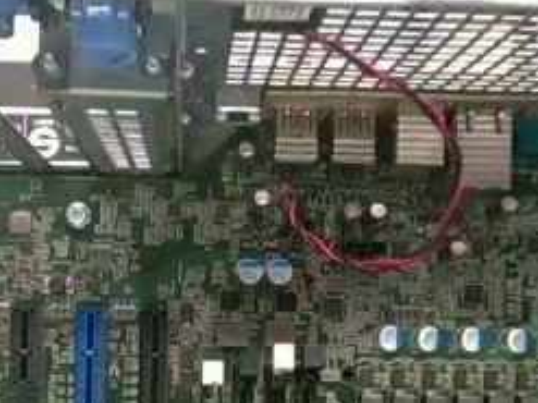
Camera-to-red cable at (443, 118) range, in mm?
Roughly 255 millimetres
